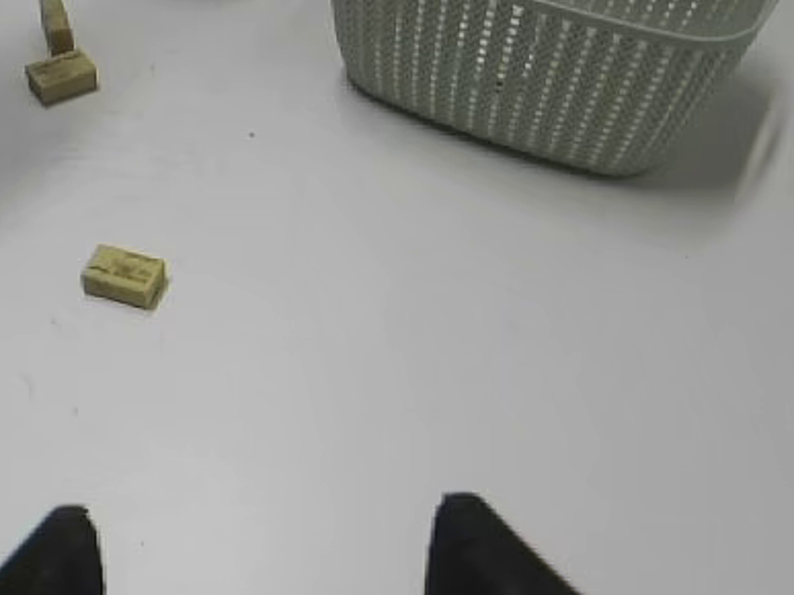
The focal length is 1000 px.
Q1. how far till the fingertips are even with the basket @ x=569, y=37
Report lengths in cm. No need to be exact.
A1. about 36 cm

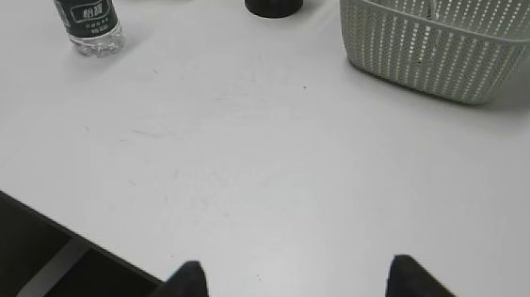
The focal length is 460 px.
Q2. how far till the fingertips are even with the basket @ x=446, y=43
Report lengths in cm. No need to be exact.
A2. about 36 cm

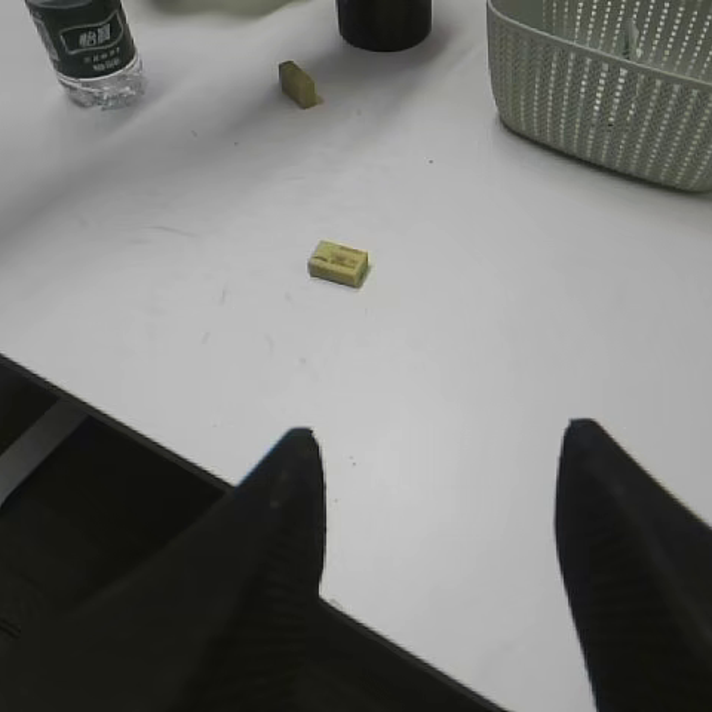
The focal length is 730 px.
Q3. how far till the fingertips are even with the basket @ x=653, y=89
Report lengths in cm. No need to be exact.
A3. about 36 cm

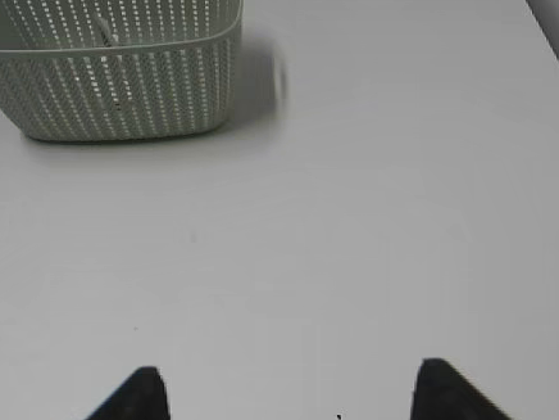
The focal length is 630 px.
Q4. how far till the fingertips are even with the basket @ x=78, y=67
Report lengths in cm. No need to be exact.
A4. about 37 cm

